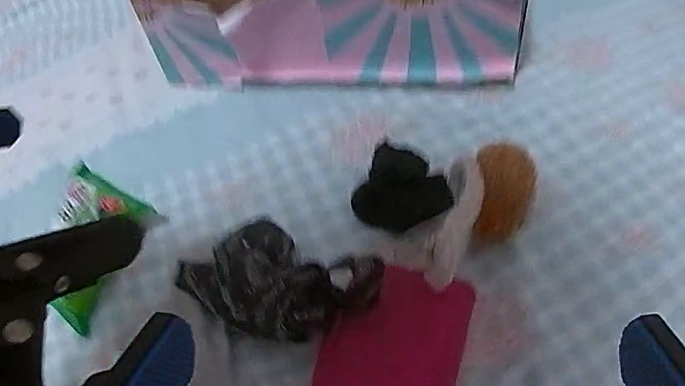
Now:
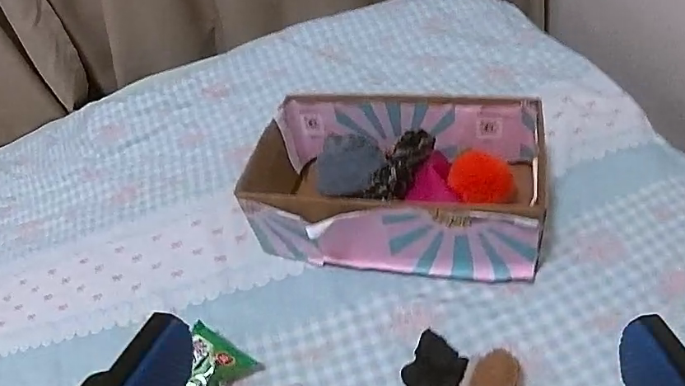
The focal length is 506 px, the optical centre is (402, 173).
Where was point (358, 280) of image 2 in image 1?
[287, 100]
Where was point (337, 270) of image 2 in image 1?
[259, 90]
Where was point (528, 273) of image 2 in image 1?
[507, 71]
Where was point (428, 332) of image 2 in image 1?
[384, 147]
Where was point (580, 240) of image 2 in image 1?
[562, 45]
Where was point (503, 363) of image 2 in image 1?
[497, 164]
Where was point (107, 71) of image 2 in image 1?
out of view
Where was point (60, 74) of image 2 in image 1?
out of view
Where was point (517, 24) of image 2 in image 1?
out of view
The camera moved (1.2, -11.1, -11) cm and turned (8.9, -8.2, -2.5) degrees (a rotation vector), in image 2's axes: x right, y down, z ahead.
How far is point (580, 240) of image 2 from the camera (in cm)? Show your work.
Match in image 1: (562, 45)
Lens distortion: too large to triangulate
Depth ≈ 51.1 cm
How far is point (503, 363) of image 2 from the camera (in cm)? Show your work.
Match in image 1: (497, 164)
Lens distortion: too large to triangulate
Depth ≈ 38.2 cm
